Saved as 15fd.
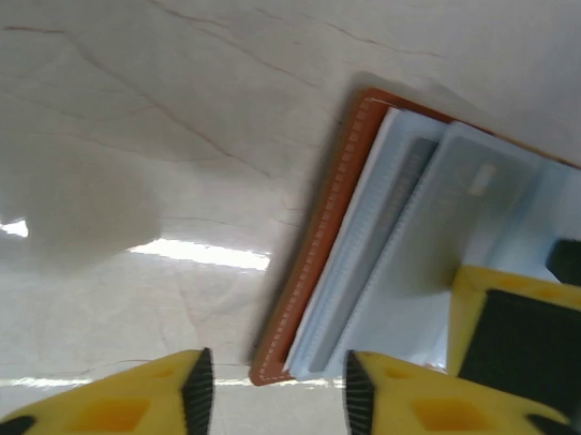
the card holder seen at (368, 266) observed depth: 13.7 centimetres.
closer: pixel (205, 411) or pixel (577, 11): Pixel (205, 411).
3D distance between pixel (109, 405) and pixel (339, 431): 15.1 centimetres.
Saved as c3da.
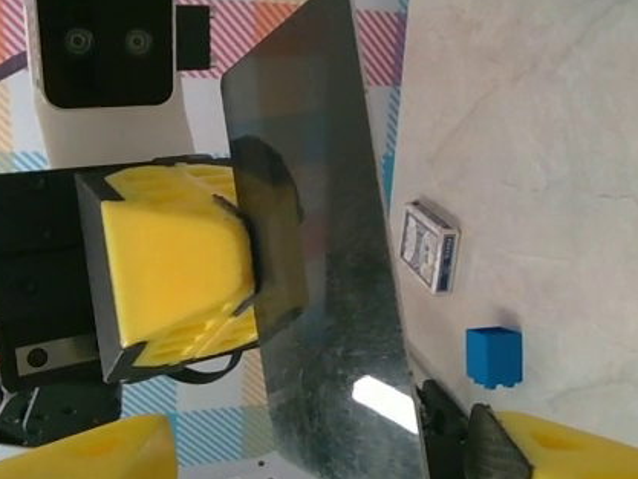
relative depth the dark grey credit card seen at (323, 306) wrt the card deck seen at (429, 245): -47.8 centimetres.
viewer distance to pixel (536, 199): 44.5 centimetres.
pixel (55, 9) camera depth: 16.9 centimetres.
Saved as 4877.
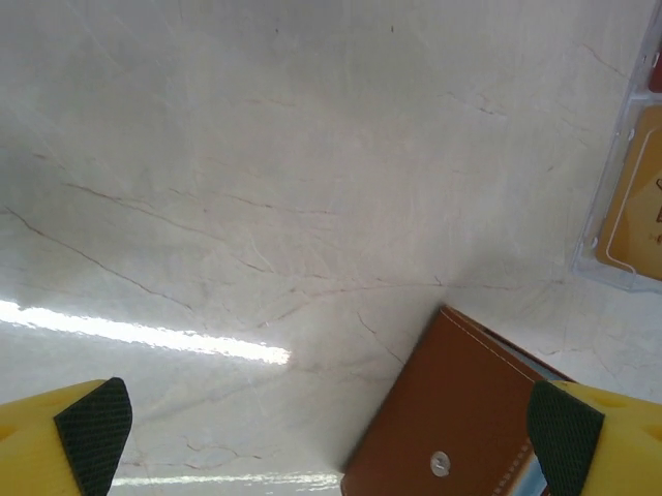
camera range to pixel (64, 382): 13.2 centimetres.
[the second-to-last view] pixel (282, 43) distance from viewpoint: 10.4 centimetres.
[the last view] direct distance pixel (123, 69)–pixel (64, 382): 10.1 centimetres.
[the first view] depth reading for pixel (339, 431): 19.4 centimetres.
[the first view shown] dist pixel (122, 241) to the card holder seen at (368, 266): 7.5 centimetres.
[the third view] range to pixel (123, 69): 11.1 centimetres.
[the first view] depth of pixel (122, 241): 10.8 centimetres.
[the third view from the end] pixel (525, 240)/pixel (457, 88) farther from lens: Pixel (525, 240).
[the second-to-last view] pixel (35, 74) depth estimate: 17.4 centimetres.
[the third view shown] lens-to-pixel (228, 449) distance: 17.1 centimetres.
